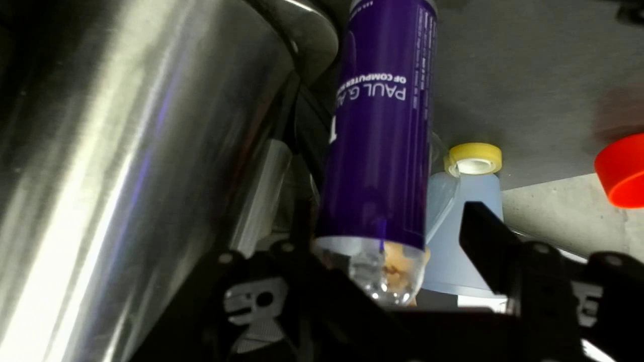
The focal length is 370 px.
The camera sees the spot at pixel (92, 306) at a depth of 15 cm.
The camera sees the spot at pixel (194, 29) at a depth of 18 cm.
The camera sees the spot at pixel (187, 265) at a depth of 16 cm.
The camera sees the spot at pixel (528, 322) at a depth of 8 cm.
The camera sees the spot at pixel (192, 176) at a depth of 17 cm.
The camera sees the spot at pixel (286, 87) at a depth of 21 cm.
